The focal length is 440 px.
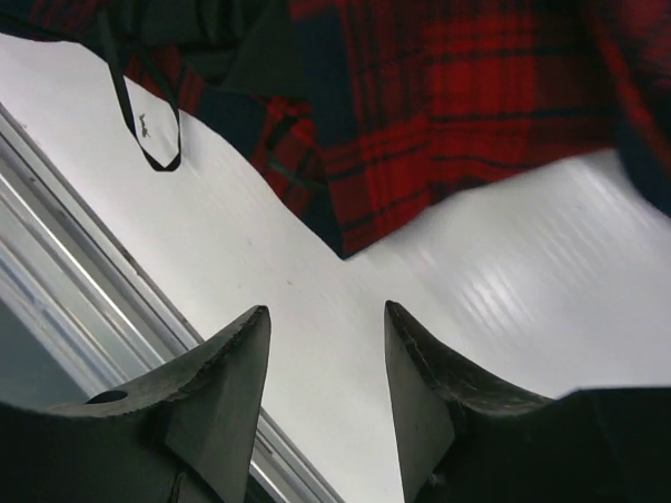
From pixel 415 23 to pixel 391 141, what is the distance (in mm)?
39

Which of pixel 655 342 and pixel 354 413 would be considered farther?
pixel 354 413

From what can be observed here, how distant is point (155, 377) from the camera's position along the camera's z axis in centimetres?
8.7

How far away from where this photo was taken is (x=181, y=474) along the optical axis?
0.228 feet

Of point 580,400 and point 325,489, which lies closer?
point 580,400

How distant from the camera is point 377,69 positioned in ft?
0.486

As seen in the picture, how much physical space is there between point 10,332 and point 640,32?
1.461 feet

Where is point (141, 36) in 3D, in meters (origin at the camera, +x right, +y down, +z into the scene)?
(-0.084, -0.094, 0.192)

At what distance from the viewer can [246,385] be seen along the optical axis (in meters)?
0.113

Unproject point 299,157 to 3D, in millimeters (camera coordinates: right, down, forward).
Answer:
(-16, -41, 194)

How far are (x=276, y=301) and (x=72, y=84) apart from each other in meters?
0.172

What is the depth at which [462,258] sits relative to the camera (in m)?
0.202

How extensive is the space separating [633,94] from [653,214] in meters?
0.054

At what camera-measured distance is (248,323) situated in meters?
0.121

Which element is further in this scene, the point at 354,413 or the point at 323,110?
the point at 354,413

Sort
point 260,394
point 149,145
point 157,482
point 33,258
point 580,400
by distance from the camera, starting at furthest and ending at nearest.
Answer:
1. point 33,258
2. point 149,145
3. point 260,394
4. point 157,482
5. point 580,400

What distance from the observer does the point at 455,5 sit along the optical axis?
0.462 feet

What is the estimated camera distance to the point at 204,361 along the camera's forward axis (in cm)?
9.4

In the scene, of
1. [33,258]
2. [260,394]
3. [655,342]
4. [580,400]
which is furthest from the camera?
[33,258]

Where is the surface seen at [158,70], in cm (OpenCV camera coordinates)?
(-8.5, -8.7, 21.3)

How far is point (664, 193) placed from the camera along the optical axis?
0.154 meters
